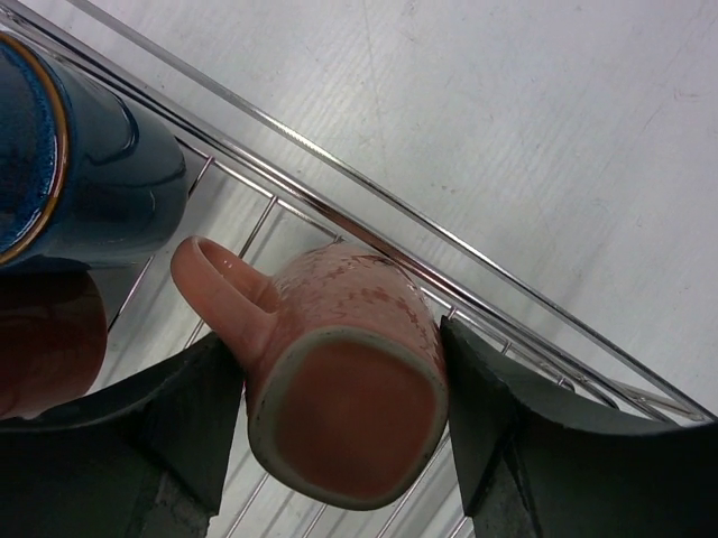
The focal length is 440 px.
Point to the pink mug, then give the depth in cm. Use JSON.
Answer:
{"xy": [341, 391], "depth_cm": 9.9}

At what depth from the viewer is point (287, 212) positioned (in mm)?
202

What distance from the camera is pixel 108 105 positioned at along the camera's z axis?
0.127 meters

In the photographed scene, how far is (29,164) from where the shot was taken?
4.00 inches

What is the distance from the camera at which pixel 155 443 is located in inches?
3.11

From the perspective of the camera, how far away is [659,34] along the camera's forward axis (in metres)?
0.201

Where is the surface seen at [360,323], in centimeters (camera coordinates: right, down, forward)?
(-0.1, 1.1, 9.9)

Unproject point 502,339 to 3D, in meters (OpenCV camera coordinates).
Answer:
(0.068, 0.033, 0.219)

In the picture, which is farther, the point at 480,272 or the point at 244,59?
the point at 480,272

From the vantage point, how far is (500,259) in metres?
0.213

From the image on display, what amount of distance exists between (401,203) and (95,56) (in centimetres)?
14.7

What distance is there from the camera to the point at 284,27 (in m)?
0.190

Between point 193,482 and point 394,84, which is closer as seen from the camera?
point 193,482

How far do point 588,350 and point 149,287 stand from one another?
21.9 centimetres

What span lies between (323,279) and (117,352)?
0.465ft

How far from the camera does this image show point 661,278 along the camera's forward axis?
0.221 metres

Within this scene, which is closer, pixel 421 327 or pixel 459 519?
pixel 421 327

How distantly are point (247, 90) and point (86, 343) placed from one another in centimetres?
12.3
